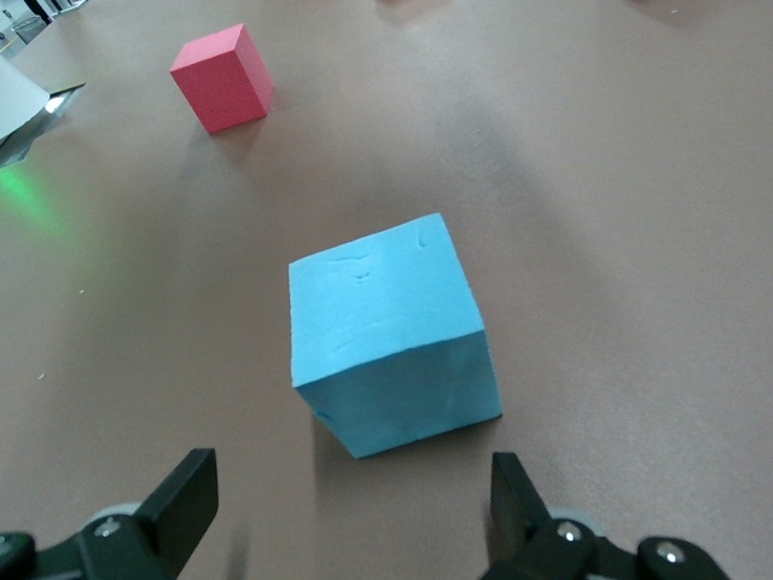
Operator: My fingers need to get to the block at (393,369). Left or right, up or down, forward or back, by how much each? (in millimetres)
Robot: right 12, then up 36, then back 9
